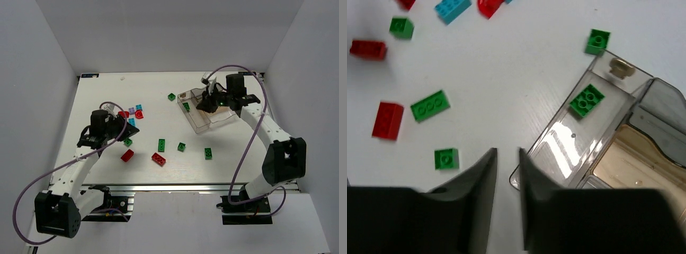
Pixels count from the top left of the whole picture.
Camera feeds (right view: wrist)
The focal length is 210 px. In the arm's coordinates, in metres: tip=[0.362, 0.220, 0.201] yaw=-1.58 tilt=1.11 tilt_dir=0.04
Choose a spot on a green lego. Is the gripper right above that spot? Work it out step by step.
Green lego: pixel (586, 100)
Spot straight below the gripper: (524, 165)
Offset right in the picture ≈ 0.098 m
Offset up in the picture ≈ 0.099 m
Picture right, in the arm's axes = (cos(yaw), sin(yaw)) = (cos(-1.58), sin(-1.58)) = (-0.009, -1.000)
Picture up, in the arm's axes = (-sin(yaw), cos(yaw)) = (1.000, -0.009)
Move = offset right * picture right + offset up * picture up = 0.098 * (-0.009, -1.000) + 0.099 * (1.000, -0.009) = (0.098, -0.099) m
New position = tip + move = (0.362, 0.220) + (0.098, -0.099) = (0.460, 0.121) m
Distance to move = sqrt(0.098^2 + (-0.099)^2) = 0.139 m
Lined up (within 0.02 m)? 0.139 >= 0.02, so no
